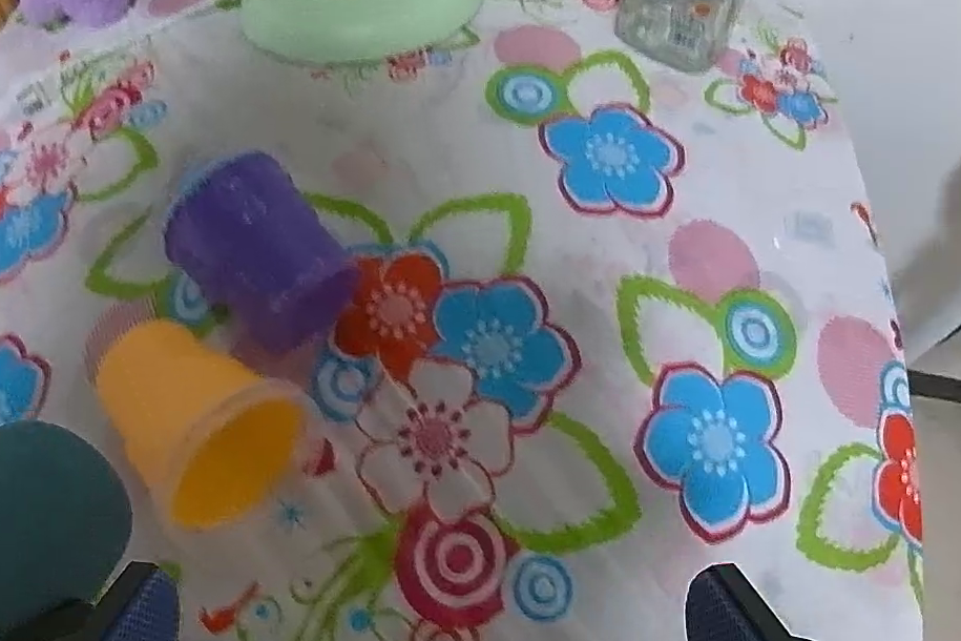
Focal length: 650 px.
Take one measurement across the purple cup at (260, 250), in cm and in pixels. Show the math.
True size ~ 6.2 cm
Endpoints: (209, 300), (309, 203)
Size in the image = sqrt((309 - 209)**2 + (300 - 203)**2) = 139 px
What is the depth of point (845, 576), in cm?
25.1
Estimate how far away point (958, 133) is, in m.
0.481
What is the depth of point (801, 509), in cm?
26.5
